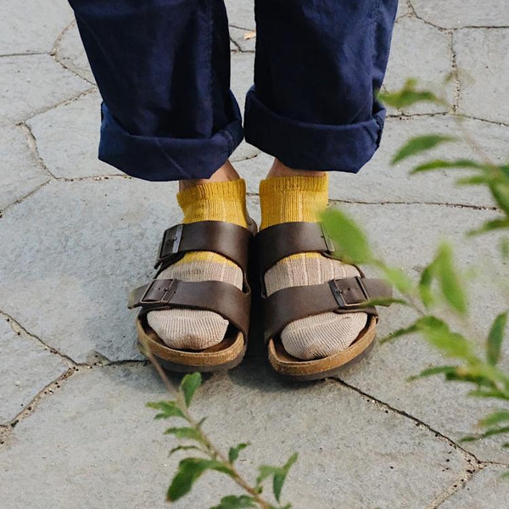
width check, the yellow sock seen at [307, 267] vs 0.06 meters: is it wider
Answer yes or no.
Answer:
Yes.
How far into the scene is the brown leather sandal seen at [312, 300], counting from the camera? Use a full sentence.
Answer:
The distance from the camera to the brown leather sandal seen at [312, 300] is 1.25 meters.
